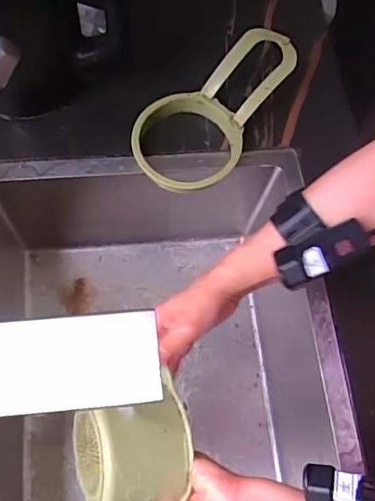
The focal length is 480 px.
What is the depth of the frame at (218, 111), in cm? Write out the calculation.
Edges: (142, 172), (297, 55)
True span: about 23.0 cm
Span in pixels = sqrt((297 - 142)^2 + (172 - 55)^2) = 194 px
Distance = focal length * true span / span in pixels = 480 * 23.0 / 194 = 56.9 cm
